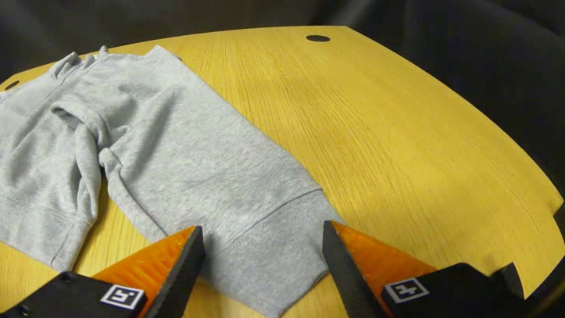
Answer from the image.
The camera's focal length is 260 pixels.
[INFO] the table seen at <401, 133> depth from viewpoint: 0.254 meters
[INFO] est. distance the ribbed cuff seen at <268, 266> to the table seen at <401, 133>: 0.205 meters
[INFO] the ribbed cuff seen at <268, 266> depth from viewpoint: 0.145 meters
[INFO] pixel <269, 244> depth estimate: 0.154 meters
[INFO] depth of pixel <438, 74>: 0.596 meters
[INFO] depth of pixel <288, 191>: 0.184 meters
